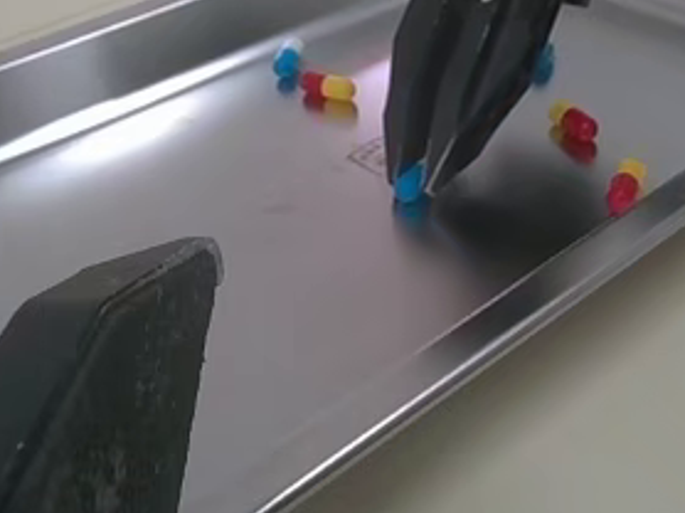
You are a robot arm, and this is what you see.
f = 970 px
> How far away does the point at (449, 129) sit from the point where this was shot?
9.9 inches
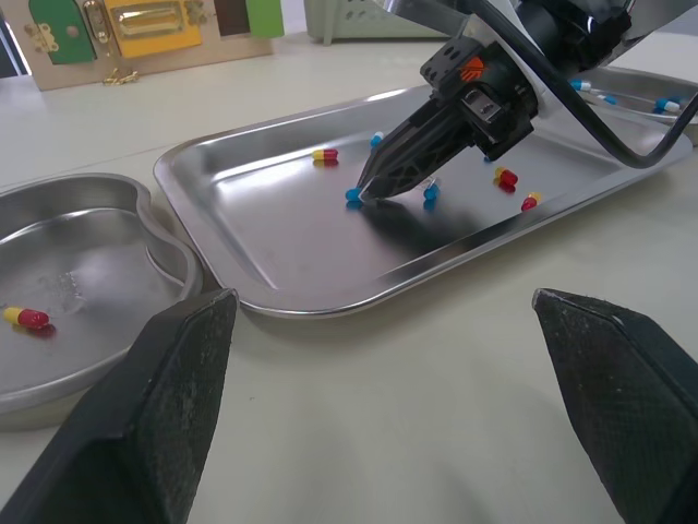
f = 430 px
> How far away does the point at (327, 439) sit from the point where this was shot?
5.7 inches
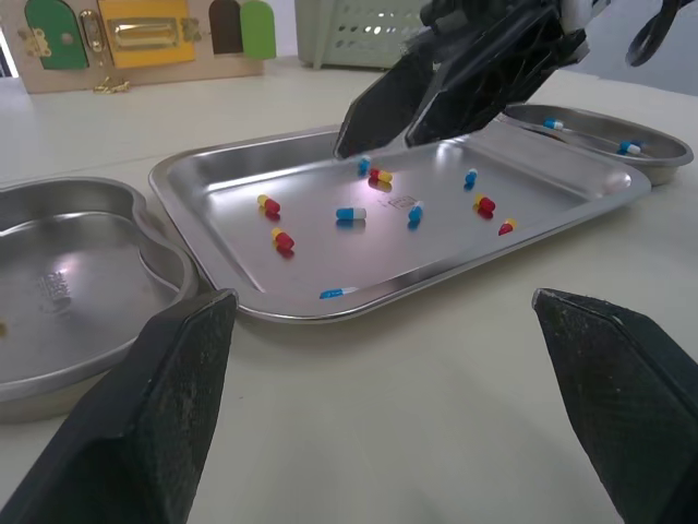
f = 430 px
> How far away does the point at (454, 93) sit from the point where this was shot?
6.2 inches
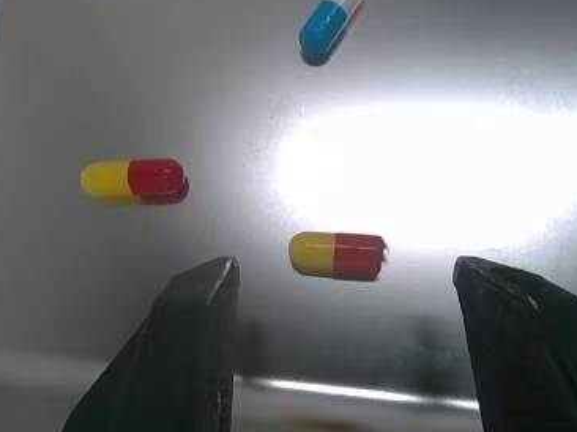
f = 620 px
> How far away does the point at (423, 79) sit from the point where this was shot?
5.3 inches
